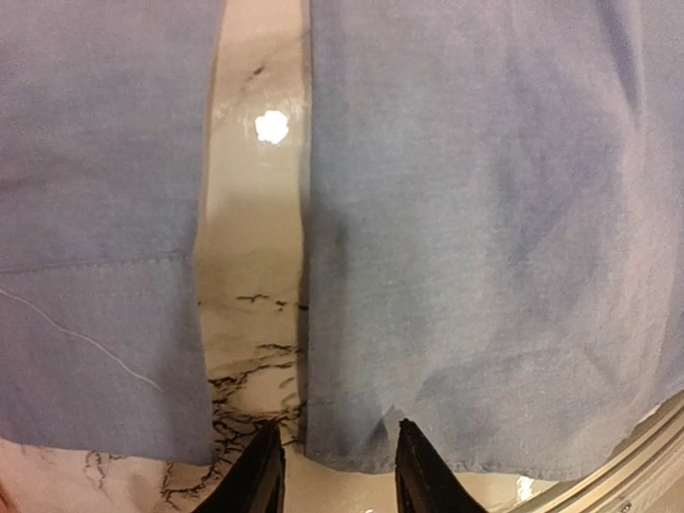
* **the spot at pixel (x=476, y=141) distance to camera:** 8.7 cm
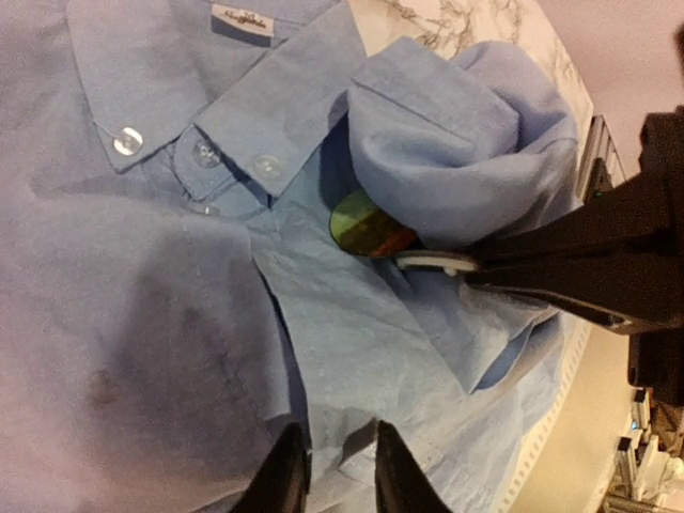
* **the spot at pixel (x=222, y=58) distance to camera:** 14.4 cm
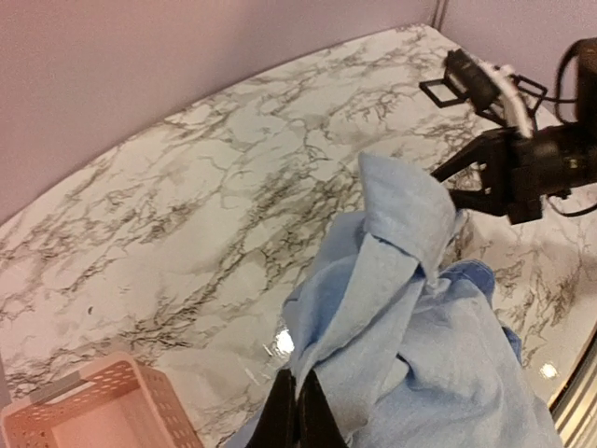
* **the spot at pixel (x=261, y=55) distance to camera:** 53.9 cm
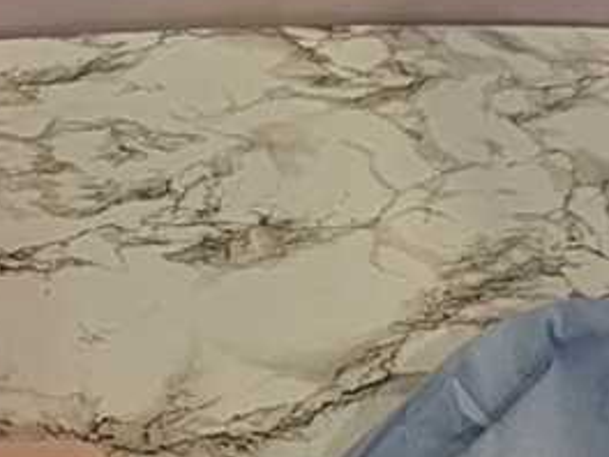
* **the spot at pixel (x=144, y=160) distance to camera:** 49.2 cm
